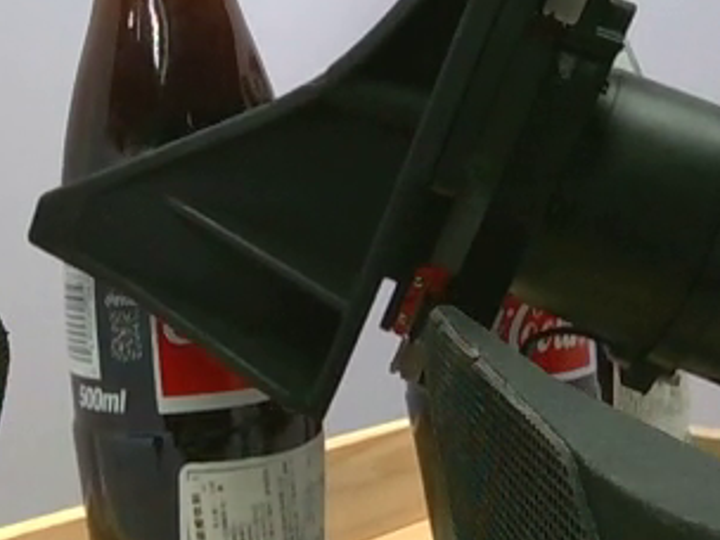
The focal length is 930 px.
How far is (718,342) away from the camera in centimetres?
19.3

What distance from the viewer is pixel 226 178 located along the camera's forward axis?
0.186 meters

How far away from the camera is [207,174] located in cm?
18.7

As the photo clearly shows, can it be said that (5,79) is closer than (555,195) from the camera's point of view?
No

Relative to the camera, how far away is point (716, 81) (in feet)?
1.915

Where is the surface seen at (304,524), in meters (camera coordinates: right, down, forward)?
(-0.013, 0.059, 0.220)

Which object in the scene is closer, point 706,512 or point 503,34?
point 706,512

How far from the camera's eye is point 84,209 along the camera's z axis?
0.196 m

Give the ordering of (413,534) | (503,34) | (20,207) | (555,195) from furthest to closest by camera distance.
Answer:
(20,207), (413,534), (555,195), (503,34)

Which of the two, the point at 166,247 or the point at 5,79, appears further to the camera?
the point at 5,79

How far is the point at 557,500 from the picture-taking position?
0.303 ft

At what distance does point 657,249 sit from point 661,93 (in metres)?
0.034

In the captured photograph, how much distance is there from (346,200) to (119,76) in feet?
0.215

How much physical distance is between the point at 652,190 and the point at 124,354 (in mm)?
117

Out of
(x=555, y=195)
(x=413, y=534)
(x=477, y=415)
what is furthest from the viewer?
(x=413, y=534)

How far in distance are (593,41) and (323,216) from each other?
5.9 cm

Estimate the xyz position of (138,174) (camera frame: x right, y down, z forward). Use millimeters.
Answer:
(-47, -20, 191)

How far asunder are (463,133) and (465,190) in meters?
0.010

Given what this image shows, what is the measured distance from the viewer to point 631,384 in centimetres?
21.4

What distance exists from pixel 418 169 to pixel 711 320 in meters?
0.068

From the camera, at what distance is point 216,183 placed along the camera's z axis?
18.7 cm

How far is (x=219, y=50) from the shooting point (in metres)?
0.210

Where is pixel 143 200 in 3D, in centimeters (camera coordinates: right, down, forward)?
(-4.6, -1.5, 19.2)
